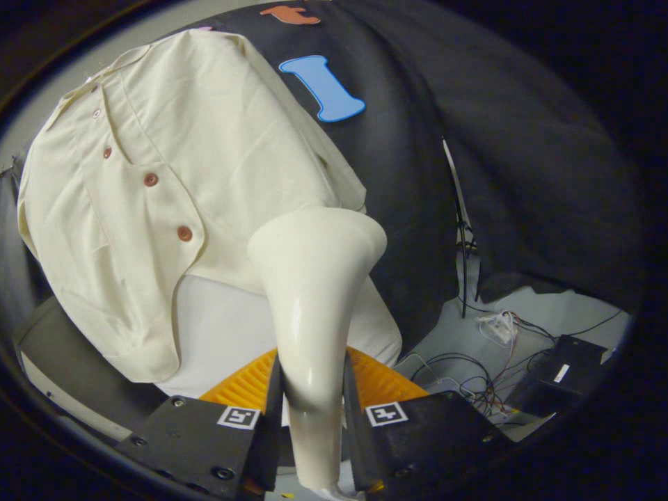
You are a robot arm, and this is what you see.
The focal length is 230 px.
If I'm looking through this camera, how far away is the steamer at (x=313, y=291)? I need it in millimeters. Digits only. 120
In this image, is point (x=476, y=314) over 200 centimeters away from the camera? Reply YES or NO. NO
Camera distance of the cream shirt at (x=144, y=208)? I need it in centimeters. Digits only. 15.2
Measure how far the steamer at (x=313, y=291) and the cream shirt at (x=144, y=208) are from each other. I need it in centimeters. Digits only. 17.9
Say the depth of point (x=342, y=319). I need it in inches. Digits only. 4.8
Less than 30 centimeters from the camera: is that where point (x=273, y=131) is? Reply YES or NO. YES
